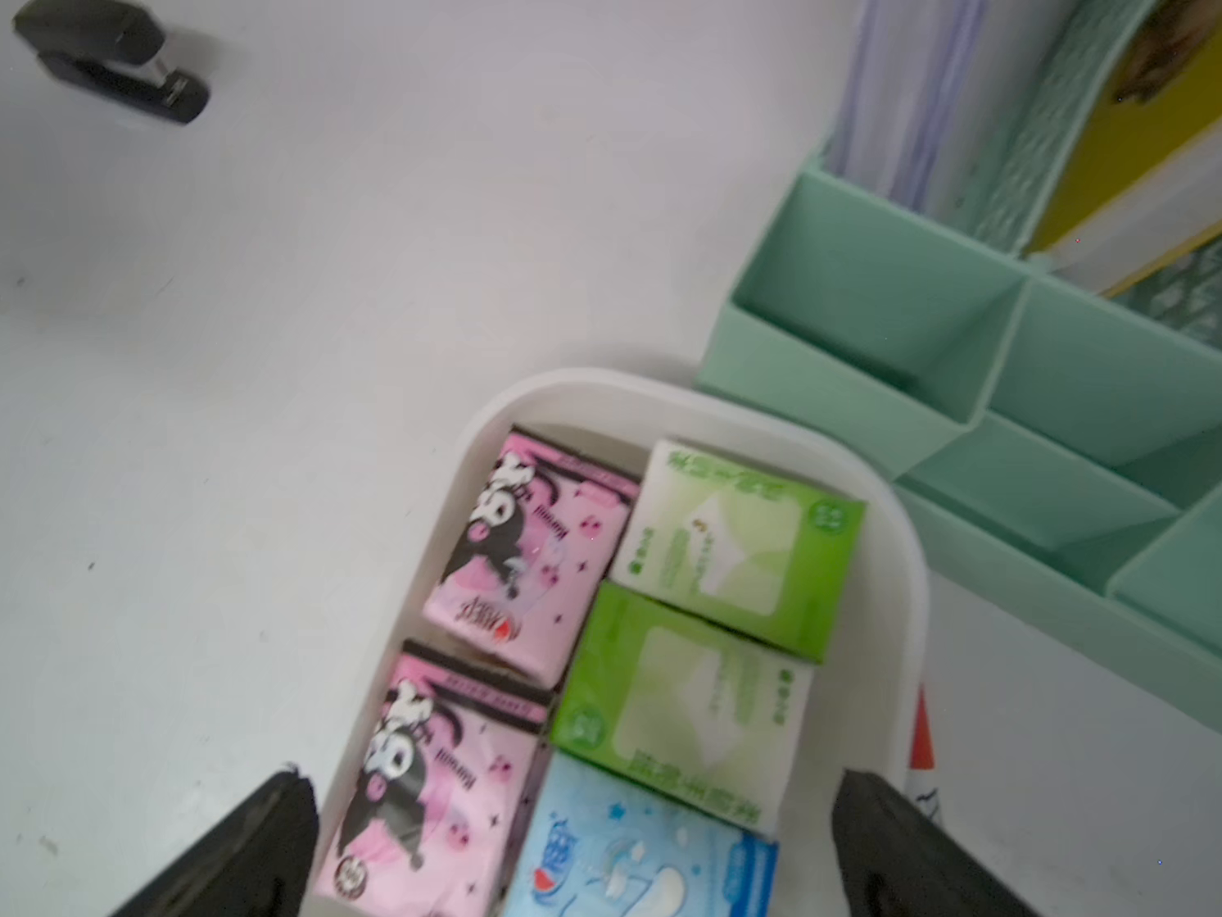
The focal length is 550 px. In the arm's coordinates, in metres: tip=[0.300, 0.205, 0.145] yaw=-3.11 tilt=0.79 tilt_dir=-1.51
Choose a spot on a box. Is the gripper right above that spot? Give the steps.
Box: at (624, 388)
Spot straight below the gripper: (569, 755)
Gap right in the picture ≈ 0.019 m
Gap up in the picture ≈ 0.113 m
Picture right, in the arm's axes = (cos(yaw), sin(yaw)) = (cos(-3.11), sin(-3.11)) = (-1.000, -0.032)
Picture up, in the arm's axes = (-sin(yaw), cos(yaw)) = (0.032, -1.000)
Move = gap right × picture right + gap up × picture up = 0.019 × (-1.000, -0.032) + 0.113 × (0.032, -1.000) = (-0.015, -0.114) m
Target = tip + move = (0.300, 0.205) + (-0.015, -0.114) = (0.285, 0.091) m
Length of the move = √((-0.015)² + (-0.114)²) = 0.115 m
Lined up (within 0.02 m)? 0.115 ≥ 0.02, so no
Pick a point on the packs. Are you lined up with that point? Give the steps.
Packs: at (694, 715)
Spot straight below the gripper: (569, 755)
Gap right in the picture ≈ 0.037 m
Gap up in the picture ≈ 0.011 m
Picture right, in the arm's axes = (cos(yaw), sin(yaw)) = (cos(-3.11), sin(-3.11)) = (-1.000, -0.032)
Picture up, in the arm's axes = (-sin(yaw), cos(yaw)) = (0.032, -1.000)
Move = gap right × picture right + gap up × picture up = 0.037 × (-1.000, -0.032) + 0.011 × (0.032, -1.000) = (-0.037, -0.012) m
Target = tip + move = (0.300, 0.205) + (-0.037, -0.012) = (0.263, 0.193) m
Length of the move = √((-0.037)² + (-0.012)²) = 0.039 m
Lined up (within 0.02 m)? 0.039 ≥ 0.02, so no
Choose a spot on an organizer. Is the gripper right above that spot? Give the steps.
Organizer: at (1050, 408)
Spot straight below the gripper: (569, 755)
Gap right in the picture ≈ 0.184 m
Gap up in the picture ≈ 0.114 m
Picture right, in the arm's axes = (cos(yaw), sin(yaw)) = (cos(-3.11), sin(-3.11)) = (-1.000, -0.032)
Picture up, in the arm's axes = (-sin(yaw), cos(yaw)) = (0.032, -1.000)
Move = gap right × picture right + gap up × picture up = 0.184 × (-1.000, -0.032) + 0.114 × (0.032, -1.000) = (-0.180, -0.120) m
Target = tip + move = (0.300, 0.205) + (-0.180, -0.120) = (0.120, 0.085) m
Length of the move = √((-0.180)² + (-0.120)²) = 0.216 m
Lined up (within 0.02 m)? 0.216 ≥ 0.02, so no
